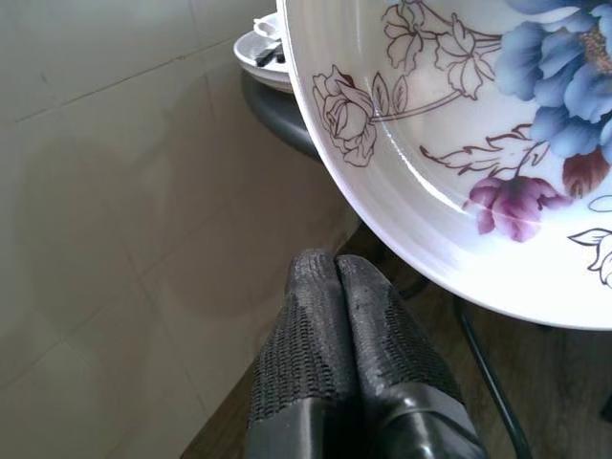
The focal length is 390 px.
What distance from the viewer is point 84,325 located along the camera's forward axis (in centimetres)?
47.6

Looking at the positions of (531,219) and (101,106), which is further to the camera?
(101,106)

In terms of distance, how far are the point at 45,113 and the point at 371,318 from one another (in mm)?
411

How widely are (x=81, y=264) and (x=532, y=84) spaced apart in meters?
0.47

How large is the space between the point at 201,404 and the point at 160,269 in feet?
1.25

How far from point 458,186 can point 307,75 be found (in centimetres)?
6.6

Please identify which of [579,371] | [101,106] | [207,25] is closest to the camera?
[101,106]

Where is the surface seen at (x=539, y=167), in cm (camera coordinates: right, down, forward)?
(8.2, -2.2, 13.7)

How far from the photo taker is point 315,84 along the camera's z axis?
0.408ft

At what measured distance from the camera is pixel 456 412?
0.06m

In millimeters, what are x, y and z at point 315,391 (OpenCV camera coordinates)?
(1, 25, 59)

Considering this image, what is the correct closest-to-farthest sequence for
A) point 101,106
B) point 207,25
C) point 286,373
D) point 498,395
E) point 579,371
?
1. point 286,373
2. point 101,106
3. point 207,25
4. point 498,395
5. point 579,371

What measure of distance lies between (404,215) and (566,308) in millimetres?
58

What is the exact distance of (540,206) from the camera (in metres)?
0.14

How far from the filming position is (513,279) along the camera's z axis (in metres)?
0.13

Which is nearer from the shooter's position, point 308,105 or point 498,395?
point 308,105

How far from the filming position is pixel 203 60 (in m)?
0.50

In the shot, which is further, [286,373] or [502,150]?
[502,150]

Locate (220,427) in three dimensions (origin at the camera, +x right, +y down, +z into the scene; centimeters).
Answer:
(-18.5, 41.5, 80.9)

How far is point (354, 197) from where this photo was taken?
13.0cm

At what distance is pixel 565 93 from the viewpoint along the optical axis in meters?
0.13

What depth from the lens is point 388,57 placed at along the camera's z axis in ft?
0.44

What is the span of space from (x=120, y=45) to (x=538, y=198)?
42.7 centimetres
